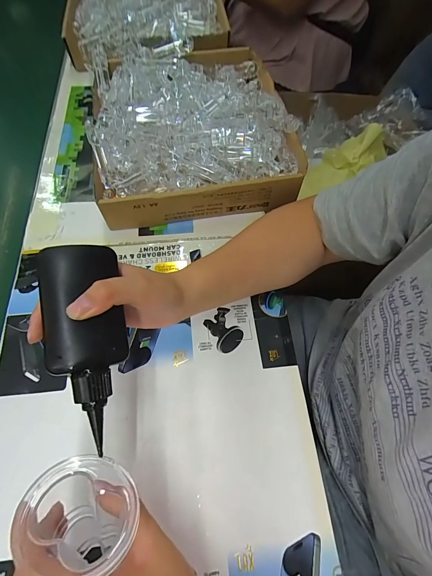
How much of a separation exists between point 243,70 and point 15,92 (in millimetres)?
918

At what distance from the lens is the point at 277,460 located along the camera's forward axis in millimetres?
310

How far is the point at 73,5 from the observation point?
0.615 meters

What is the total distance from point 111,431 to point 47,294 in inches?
6.86

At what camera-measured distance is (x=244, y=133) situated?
1.369 ft

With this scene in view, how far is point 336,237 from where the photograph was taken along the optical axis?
1.128ft

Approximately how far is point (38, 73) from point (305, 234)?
3.727 feet

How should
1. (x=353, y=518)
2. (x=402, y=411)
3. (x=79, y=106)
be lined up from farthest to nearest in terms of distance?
(x=79, y=106)
(x=353, y=518)
(x=402, y=411)

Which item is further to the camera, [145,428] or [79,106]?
[79,106]

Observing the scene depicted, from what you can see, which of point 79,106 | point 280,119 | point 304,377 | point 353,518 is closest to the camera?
point 353,518

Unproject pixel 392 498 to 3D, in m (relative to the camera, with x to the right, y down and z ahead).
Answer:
(0.139, 0.166, 0.239)

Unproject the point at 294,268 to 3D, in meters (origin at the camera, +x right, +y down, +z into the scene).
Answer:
(0.090, -0.023, 0.350)

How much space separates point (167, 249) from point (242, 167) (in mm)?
152

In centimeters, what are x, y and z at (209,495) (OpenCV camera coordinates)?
(-0.6, 20.1, 29.3)

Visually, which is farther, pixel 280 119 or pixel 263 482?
pixel 280 119

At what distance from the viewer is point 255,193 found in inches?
15.96

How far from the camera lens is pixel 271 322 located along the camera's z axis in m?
0.367

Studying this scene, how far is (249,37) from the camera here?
0.764m

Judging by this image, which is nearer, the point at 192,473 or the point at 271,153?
the point at 192,473

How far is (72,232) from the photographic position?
16.37 inches

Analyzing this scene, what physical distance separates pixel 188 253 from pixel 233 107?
20.8cm

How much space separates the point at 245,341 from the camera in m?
0.355

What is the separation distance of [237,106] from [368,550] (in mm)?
575
